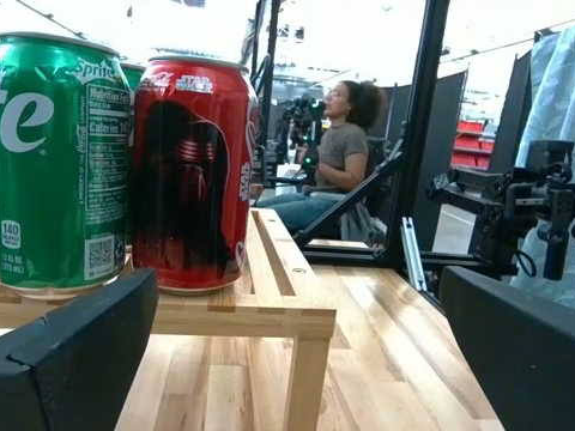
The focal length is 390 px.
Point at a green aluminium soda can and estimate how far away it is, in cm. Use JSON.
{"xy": [55, 90], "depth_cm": 16.4}
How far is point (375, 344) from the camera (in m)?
0.512
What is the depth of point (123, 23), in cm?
498.8
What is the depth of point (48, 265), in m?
0.180
